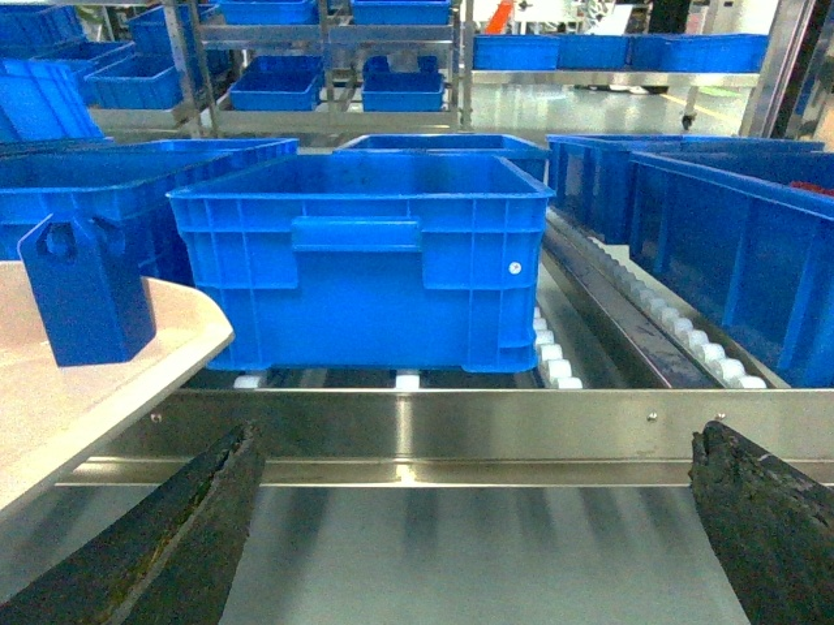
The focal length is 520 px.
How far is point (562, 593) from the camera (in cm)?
67.1
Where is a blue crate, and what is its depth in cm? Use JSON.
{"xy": [336, 261], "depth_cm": 44.1}
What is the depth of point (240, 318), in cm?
46.4
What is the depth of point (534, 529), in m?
0.756
